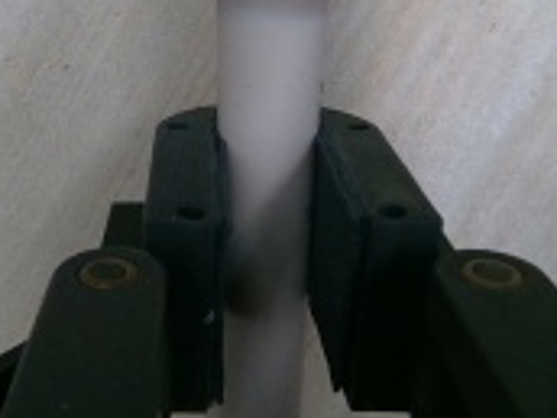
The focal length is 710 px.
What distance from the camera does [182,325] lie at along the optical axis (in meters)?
0.082

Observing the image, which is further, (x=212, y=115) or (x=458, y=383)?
(x=212, y=115)

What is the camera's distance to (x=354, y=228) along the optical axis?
8.1cm

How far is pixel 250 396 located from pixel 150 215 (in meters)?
0.036

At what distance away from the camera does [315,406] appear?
0.412 feet

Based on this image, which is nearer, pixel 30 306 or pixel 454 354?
pixel 454 354

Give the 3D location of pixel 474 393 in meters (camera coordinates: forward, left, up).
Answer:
(0.068, -0.018, -0.017)

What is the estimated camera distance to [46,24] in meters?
0.114

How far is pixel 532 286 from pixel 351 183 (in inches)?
0.90

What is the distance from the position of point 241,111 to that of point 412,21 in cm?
4.4

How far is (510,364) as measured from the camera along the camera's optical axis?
0.064 meters

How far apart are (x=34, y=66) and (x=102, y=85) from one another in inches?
0.48

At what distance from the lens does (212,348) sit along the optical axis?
0.085 m

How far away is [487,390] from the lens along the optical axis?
6.5 centimetres

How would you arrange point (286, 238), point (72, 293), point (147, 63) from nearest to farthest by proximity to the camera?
point (72, 293)
point (286, 238)
point (147, 63)

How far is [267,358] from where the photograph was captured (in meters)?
0.100

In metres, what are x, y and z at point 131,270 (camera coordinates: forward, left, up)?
(0.074, 0.016, -0.007)

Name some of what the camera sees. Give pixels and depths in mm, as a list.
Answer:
- rod [267, 89]: 87 mm
